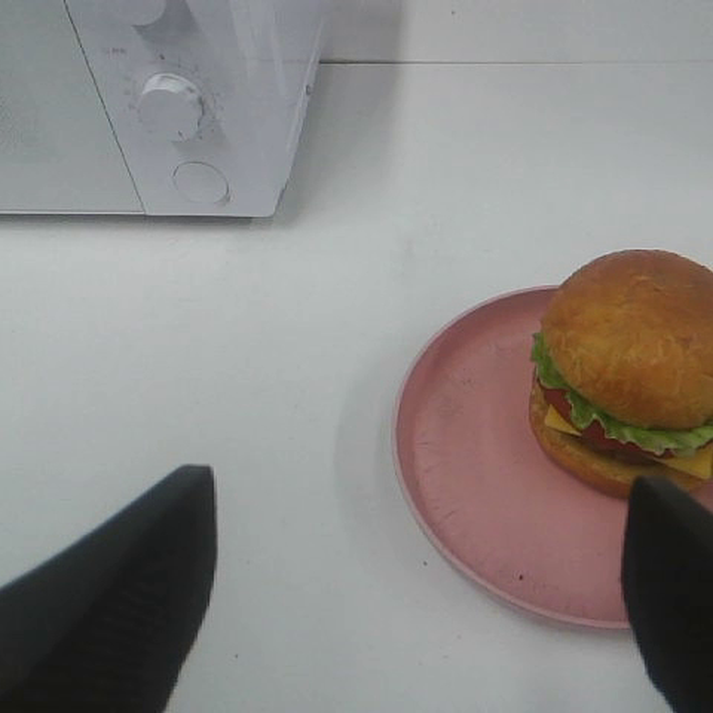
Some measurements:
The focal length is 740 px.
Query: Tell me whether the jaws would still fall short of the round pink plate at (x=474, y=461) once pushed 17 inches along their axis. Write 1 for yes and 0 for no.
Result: 0
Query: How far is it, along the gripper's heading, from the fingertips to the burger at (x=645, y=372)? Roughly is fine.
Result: 8 inches
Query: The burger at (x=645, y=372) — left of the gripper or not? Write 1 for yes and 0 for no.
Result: 0
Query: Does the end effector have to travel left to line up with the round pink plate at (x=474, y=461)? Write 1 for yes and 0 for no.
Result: 0
